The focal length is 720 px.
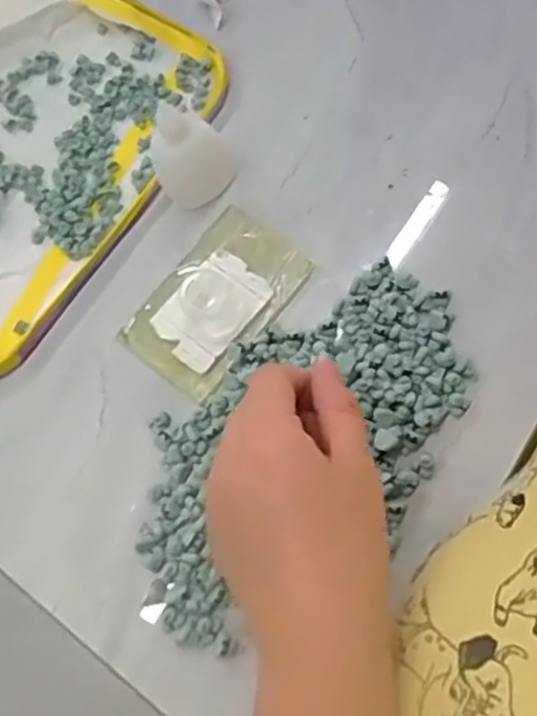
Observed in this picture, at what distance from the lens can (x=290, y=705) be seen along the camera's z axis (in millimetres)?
274

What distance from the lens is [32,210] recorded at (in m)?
0.477

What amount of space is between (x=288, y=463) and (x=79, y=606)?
188 millimetres

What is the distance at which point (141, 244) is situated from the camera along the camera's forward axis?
0.462m

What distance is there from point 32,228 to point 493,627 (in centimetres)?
35.7

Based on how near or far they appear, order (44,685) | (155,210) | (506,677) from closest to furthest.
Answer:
(506,677) < (44,685) < (155,210)

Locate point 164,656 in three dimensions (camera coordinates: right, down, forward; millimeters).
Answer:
(-49, 145, 407)

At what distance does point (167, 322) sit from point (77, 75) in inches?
7.72

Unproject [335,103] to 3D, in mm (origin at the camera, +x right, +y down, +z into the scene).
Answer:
(45, -173, 463)

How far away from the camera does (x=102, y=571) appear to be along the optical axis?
422mm

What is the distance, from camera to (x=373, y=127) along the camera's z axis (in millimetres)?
456

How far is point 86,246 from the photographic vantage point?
1.524 feet

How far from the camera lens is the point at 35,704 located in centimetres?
41.2

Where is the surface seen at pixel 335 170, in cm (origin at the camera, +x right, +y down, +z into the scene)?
(4.4, -12.5, 45.6)

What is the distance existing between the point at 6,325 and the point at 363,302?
21.8 cm

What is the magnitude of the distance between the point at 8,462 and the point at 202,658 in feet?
0.503

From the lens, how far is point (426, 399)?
0.404m

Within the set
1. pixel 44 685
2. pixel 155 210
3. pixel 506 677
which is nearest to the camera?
pixel 506 677

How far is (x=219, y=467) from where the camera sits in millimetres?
306

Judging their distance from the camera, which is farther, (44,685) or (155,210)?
(155,210)

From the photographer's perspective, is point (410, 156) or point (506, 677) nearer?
point (506, 677)

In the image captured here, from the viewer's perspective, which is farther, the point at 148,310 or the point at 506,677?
the point at 148,310

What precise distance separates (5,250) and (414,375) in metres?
0.269
